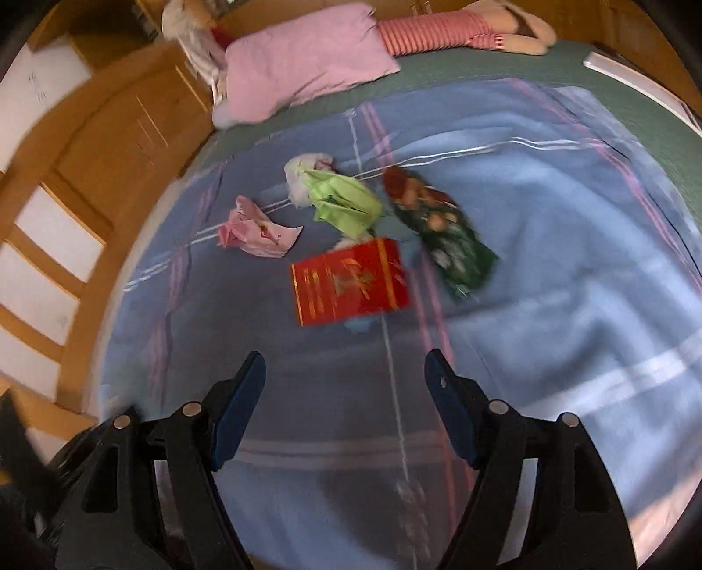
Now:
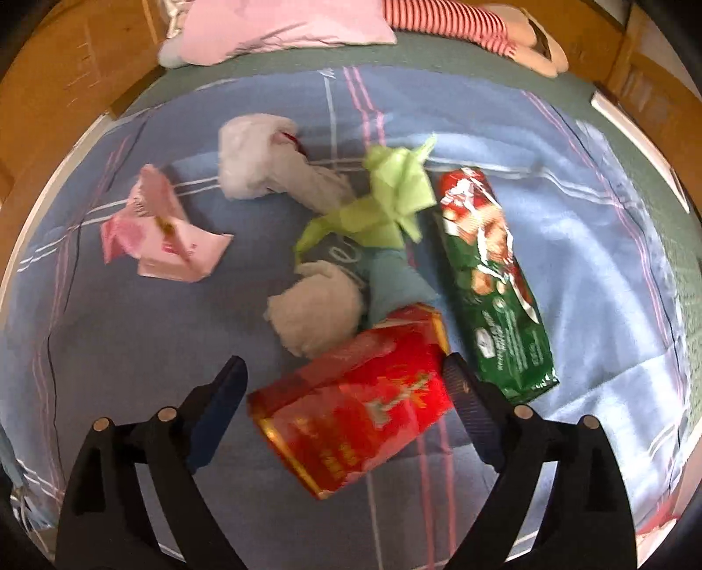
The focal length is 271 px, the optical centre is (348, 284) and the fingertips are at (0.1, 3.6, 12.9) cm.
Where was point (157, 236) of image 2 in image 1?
[257, 229]
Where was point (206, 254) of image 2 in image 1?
[287, 240]
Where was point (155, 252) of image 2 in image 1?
[256, 237]
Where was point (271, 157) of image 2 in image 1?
[316, 179]
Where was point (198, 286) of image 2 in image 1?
[284, 257]
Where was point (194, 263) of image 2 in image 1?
[280, 245]
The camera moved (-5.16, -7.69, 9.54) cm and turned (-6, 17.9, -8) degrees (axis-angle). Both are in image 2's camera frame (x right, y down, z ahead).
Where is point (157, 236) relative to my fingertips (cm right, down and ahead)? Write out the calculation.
Same point in image 1: (257, 229)
Lens distortion: large, but it has little effect on this depth
Without the rotation = (257, 229) rotated by (6, -17.9, 8) degrees = (156, 164)
Disparity in y = 164 - 236 = -72 px
Pixels from centre = 164 - 284 = -120 px
Depth = (focal length * move down - pixels from centre * move ahead) / disparity = (271 * (-7.69) - (-120) * 9.54) / (-72) = (-2083.99 - (-1144.8)) / (-72) = -939.19 / (-72) = 13.0 cm
Right of the camera: about -11.3 cm
Down from the camera: about -2.8 cm
From the fingertips = (right, down, depth) - fingertips = (-11.3, -2.8, 13.0) - (0.1, 3.6, 12.9) = (-11.4, -6.4, 0.1) cm
Would the fingertips close on that exact spot? no
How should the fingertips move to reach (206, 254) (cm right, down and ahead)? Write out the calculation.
Same point in image 1: (287, 240)
Lens distortion: large, but it has little effect on this depth
Without the rotation = (287, 240) rotated by (6, -17.9, 8) degrees = (195, 186)
Disparity in y = 186 - 254 = -68 px
Pixels from centre = 186 - 284 = -98 px
Depth = (focal length * move down - pixels from centre * move ahead) / disparity = (271 * (-7.69) - (-98) * 9.54) / (-68) = (-2083.99 - (-934.92)) / (-68) = -1149.07 / (-68) = 16.9 cm
Right of the camera: about -9.8 cm
Down from the camera: about -2.0 cm
From the fingertips = (right, down, depth) - fingertips = (-9.8, -2.0, 16.9) - (0.1, 3.6, 12.9) = (-9.9, -5.6, 4.0) cm
Would the fingertips close on that exact spot? no
